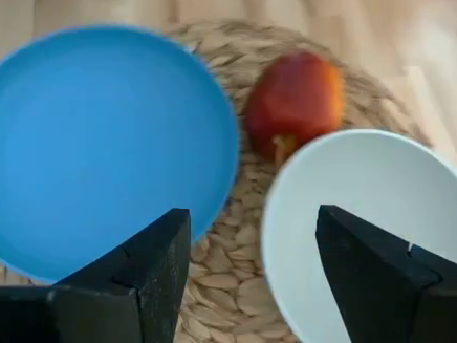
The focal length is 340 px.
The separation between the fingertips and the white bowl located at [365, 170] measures 15.6 cm.
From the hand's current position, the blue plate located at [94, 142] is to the left.
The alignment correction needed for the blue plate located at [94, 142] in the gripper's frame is 11.2 cm left and 2.6 cm down.
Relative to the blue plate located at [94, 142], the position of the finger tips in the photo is lower.
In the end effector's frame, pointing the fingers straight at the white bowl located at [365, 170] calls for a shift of 8.8 cm right and 3.7 cm down.
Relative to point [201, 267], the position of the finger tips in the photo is higher.
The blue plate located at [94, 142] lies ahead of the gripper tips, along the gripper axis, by 15.5 cm.
